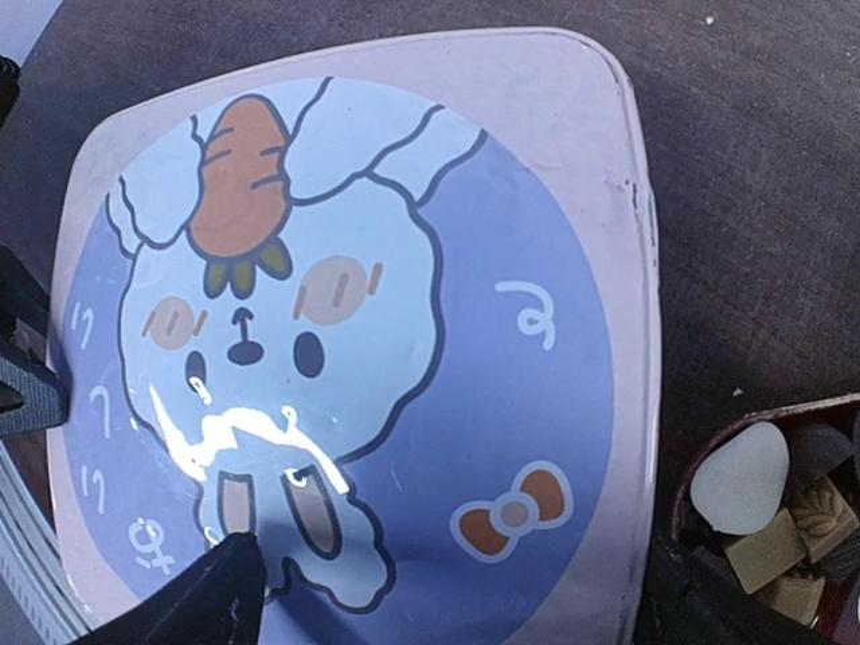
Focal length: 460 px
Relative to where the gripper currently aims, the tan cube seen at [759, 556] lies ninety-six millimetres right and twenty millimetres down.
The tan cube seen at [759, 556] lies at roughly one hundred one millimetres from the camera.
